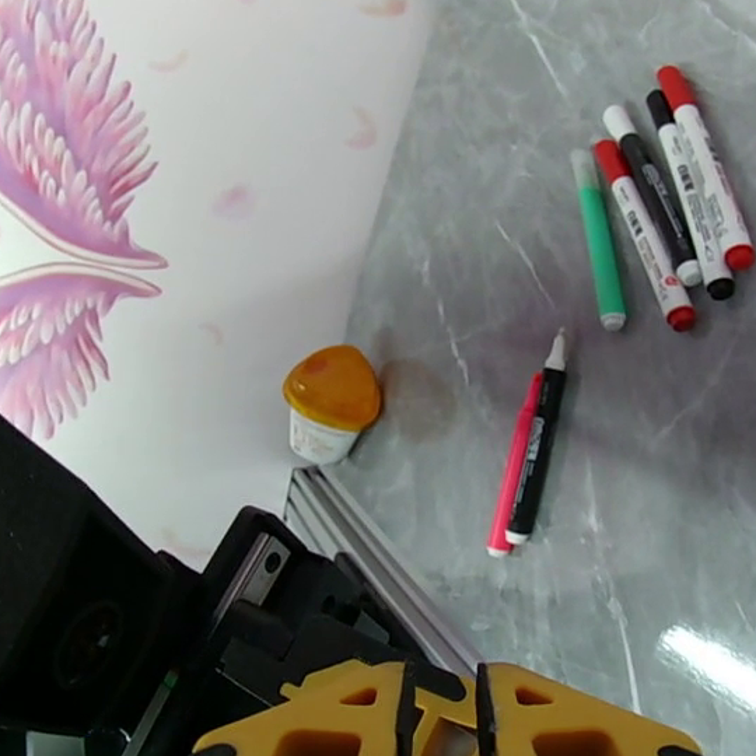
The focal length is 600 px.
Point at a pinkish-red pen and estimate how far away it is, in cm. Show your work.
Pixel: (514, 465)
Opposite edges: (497, 555), (526, 396)
Apparent size = √((526 - 497)² + (555 - 396)²) = 162 px
Physical size ≈ 10.6 cm
Depth = focal length × physical size / apparent size = 600 × 10.6 / 162 = 39.3 cm
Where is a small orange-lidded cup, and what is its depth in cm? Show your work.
Pixel: (331, 392)
Opposite edges: (291, 410), (380, 398)
Apparent size = √((380 - 291)² + (410 - 398)²) = 90 px
Physical size ≈ 8.8 cm
Depth = focal length × physical size / apparent size = 600 × 8.8 / 90 = 58.7 cm
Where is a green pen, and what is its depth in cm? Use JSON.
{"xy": [599, 241], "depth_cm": 34.5}
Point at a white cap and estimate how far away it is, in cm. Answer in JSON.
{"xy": [615, 119], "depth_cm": 34.2}
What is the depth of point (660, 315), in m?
0.312
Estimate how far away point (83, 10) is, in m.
0.503
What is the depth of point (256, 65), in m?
0.631
